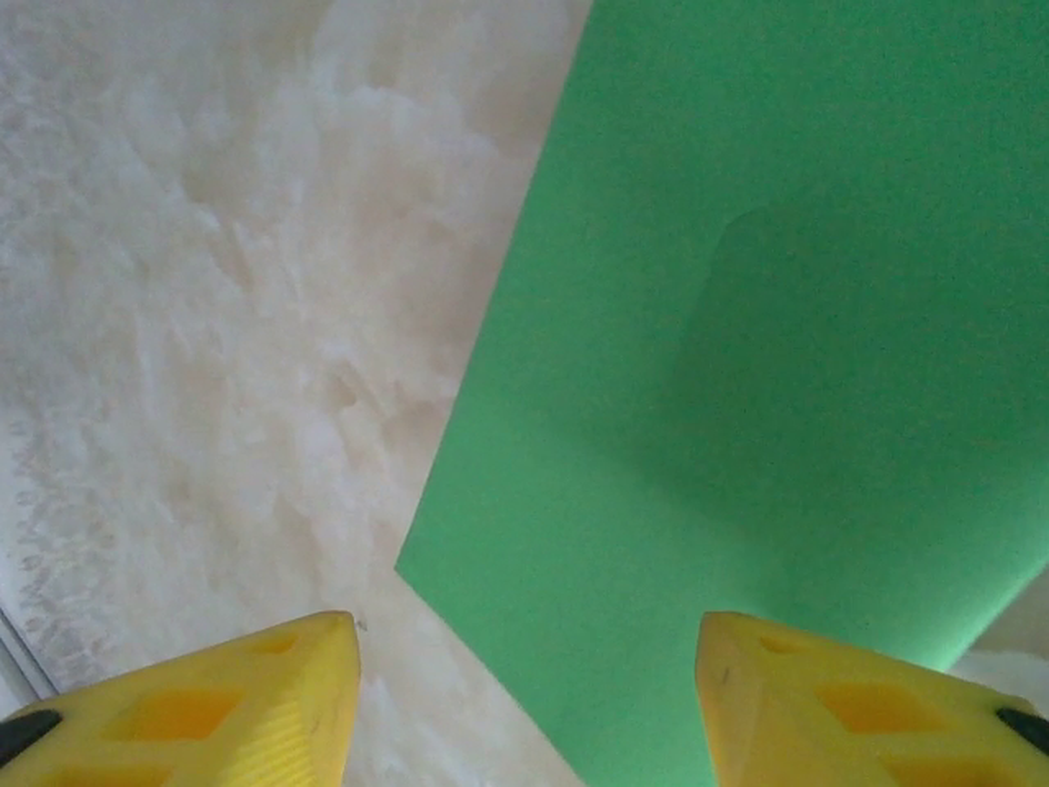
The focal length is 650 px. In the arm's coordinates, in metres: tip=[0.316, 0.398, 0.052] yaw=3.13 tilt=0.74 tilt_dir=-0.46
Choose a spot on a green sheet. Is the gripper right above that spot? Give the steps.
Green sheet: at (756, 389)
Where the gripper would land: (637, 573)
Gap right in the picture ≈ 0.020 m
Gap up in the picture ≈ 0.036 m
Picture right, in the arm's axes = (cos(yaw), sin(yaw)) = (cos(3.13), sin(3.13)) = (-1.000, 0.012)
Picture up, in the arm's axes = (-sin(yaw), cos(yaw)) = (-0.012, -1.000)
Move = gap right × picture right + gap up × picture up = 0.020 × (-1.000, 0.012) + 0.036 × (-0.012, -1.000) = (-0.020, -0.036) m
Target = tip + move = (0.316, 0.398) + (-0.020, -0.036) = (0.296, 0.362) m
Length of the move = √((-0.020)² + (-0.036)²) = 0.041 m
Lined up (within 0.02 m)? 0.041 ≥ 0.02, so no
